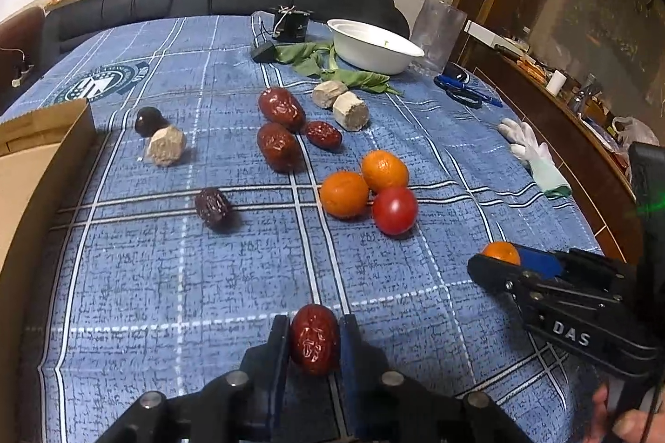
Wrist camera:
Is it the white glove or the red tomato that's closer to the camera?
The red tomato.
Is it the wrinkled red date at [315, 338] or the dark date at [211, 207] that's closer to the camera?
The wrinkled red date.
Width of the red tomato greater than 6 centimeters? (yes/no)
No.
